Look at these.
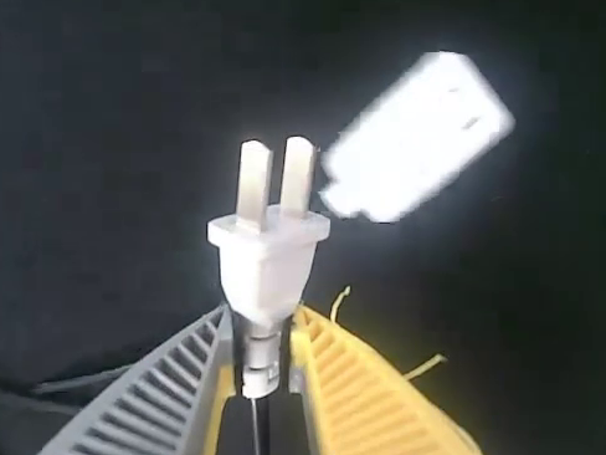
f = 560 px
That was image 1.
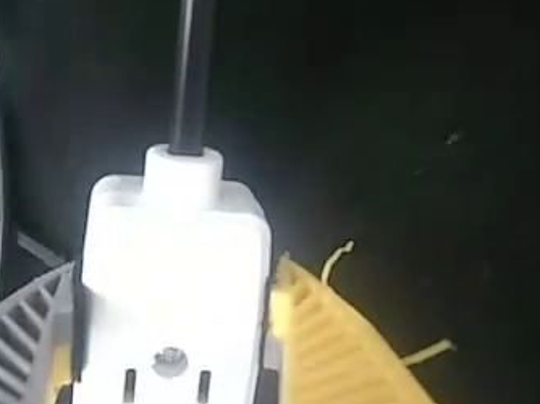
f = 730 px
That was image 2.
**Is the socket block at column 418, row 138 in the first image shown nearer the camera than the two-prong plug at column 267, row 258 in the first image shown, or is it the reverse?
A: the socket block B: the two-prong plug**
B

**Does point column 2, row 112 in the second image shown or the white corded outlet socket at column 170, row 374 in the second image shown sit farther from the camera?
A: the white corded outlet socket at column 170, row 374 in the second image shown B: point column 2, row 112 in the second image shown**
B

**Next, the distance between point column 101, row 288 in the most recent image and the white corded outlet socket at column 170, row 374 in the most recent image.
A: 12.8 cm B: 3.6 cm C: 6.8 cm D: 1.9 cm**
D

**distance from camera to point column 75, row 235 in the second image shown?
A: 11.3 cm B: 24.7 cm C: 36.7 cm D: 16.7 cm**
D

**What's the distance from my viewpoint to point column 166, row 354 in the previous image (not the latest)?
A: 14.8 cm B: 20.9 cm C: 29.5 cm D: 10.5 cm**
D

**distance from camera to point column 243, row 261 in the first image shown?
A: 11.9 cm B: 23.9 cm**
A

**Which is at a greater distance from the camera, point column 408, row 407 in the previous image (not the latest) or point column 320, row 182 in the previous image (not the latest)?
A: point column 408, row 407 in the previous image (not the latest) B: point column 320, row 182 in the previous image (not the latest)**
B

